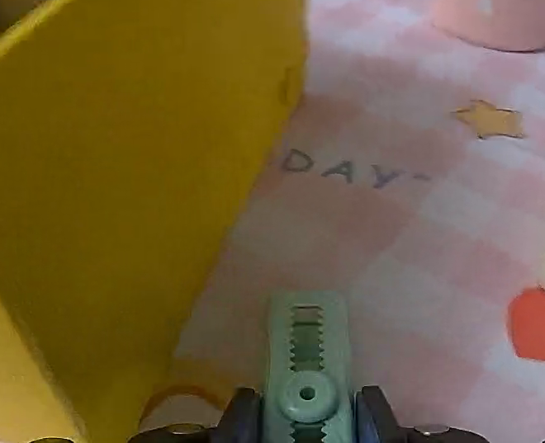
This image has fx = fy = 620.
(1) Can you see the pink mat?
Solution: Yes
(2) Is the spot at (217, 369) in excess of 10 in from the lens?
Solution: No
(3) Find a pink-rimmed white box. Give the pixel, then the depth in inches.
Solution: Pink-rimmed white box not visible
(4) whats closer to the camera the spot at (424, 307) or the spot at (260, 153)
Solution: The spot at (424, 307)
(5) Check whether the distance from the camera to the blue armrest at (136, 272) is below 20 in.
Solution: No blue armrest in view
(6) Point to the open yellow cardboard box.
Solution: (47, 196)
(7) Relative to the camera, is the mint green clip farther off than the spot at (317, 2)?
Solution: No
